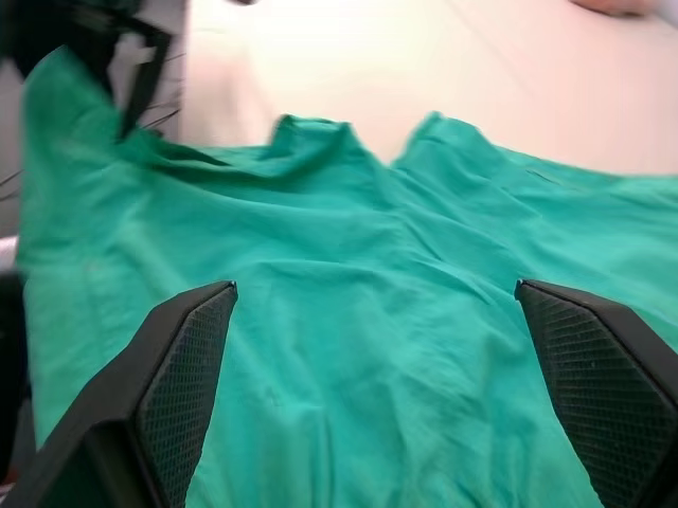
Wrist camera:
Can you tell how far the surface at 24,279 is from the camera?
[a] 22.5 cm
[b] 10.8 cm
[a]
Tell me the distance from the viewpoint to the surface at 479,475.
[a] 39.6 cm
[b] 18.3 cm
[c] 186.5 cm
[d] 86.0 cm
[b]
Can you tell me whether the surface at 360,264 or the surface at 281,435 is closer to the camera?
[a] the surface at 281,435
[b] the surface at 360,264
[a]
